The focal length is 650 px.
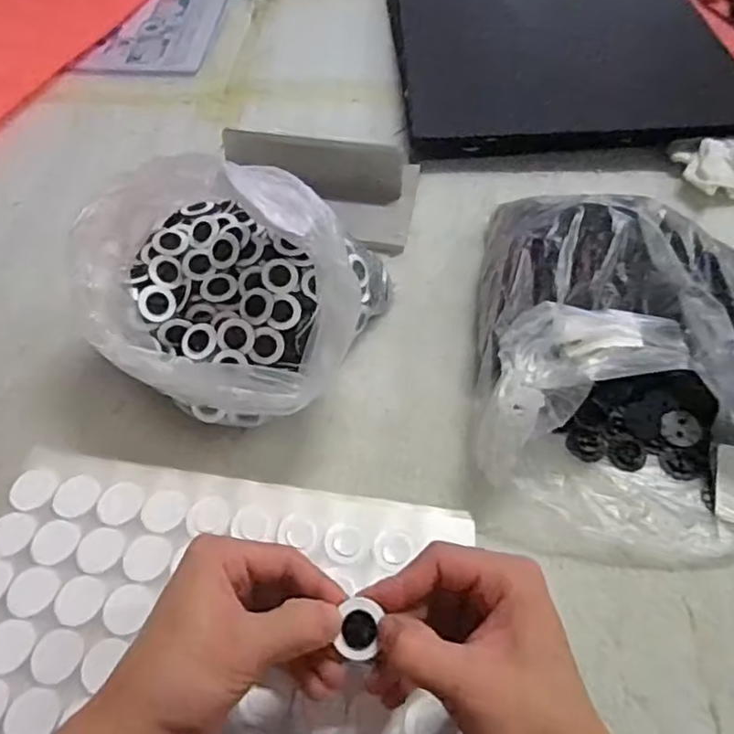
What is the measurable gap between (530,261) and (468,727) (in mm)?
314

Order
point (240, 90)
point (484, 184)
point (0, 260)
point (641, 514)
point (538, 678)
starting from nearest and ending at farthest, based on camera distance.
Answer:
point (538, 678), point (641, 514), point (0, 260), point (484, 184), point (240, 90)

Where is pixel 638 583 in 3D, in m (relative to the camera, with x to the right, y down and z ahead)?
(0.169, 0.134, 0.426)

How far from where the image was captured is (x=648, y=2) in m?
0.751

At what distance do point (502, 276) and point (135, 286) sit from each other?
10.77 inches

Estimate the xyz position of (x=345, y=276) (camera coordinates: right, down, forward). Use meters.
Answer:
(-0.014, -0.056, 0.393)

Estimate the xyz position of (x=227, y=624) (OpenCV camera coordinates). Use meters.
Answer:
(-0.063, 0.113, 0.297)

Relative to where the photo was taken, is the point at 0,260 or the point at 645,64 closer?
the point at 0,260

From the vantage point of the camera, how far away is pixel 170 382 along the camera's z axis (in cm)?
44.4

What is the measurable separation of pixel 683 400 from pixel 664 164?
284 millimetres

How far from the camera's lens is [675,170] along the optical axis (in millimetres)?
643

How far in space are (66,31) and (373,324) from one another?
0.598 meters

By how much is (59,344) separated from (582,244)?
0.414 m

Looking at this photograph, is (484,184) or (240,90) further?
(240,90)

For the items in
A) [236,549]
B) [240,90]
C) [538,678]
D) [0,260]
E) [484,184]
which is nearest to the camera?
[538,678]

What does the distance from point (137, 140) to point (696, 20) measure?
65.4 cm

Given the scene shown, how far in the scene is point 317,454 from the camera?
47.9 cm

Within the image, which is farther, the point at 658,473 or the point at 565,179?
the point at 565,179

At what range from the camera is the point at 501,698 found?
0.286 meters

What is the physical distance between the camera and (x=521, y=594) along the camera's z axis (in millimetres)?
311

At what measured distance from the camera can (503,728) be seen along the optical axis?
0.285 meters

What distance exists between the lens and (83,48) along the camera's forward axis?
0.784 m

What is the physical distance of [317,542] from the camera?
15.89 inches
